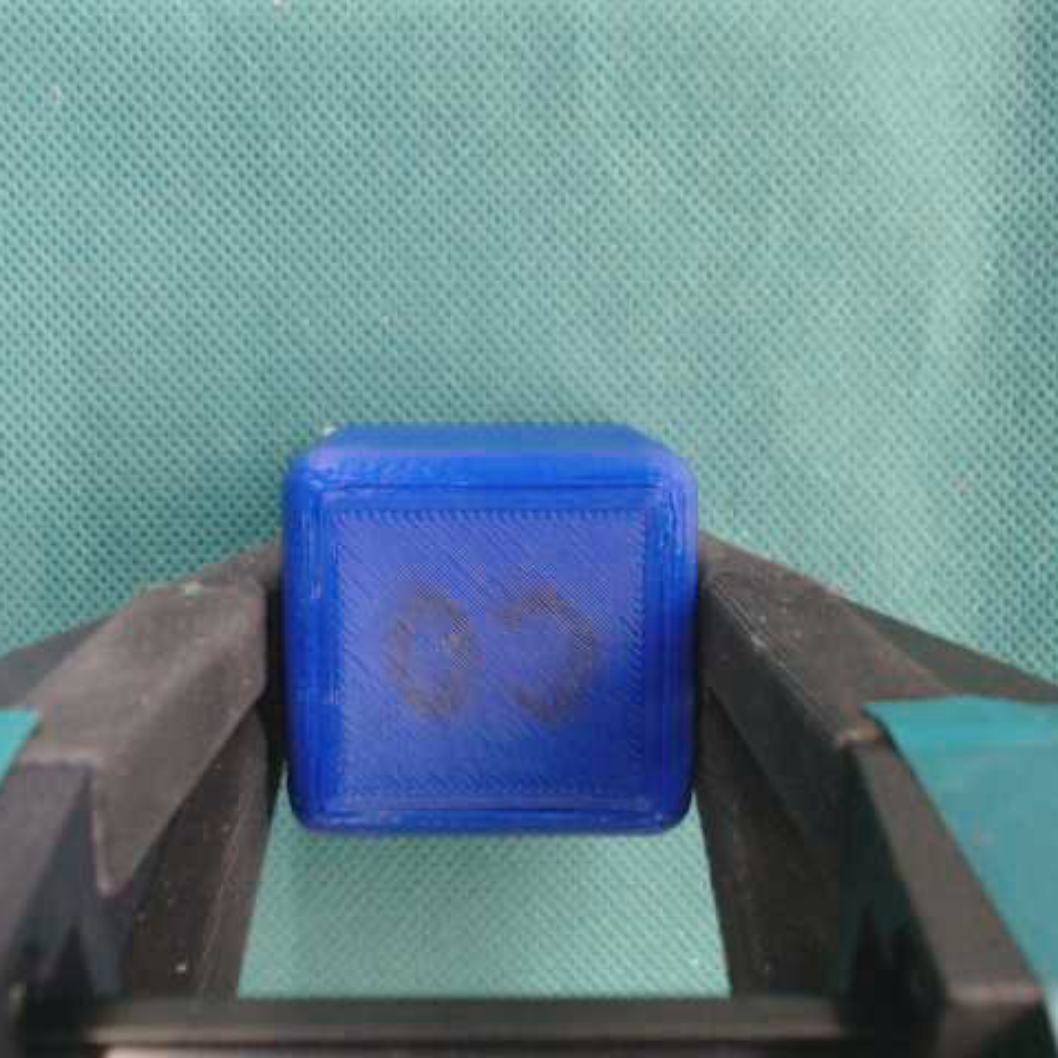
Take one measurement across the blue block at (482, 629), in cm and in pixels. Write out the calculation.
Physical size: about 3.9 cm
Endpoints: (283, 629), (694, 629)
Apparent size = 694 - 283 = 411 px
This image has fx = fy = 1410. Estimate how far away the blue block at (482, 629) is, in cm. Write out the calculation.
Distance from the camera = focal length * physical size / apparent size = 1410 * 3.9 / 411 = 13.4 cm
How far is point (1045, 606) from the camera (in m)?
0.18
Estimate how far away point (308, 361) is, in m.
0.17
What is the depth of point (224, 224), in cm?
16.7
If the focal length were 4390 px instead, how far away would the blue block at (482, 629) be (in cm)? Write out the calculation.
Distance from the camera = focal length * physical size / apparent size = 4390 * 3.9 / 411 = 41.7 cm
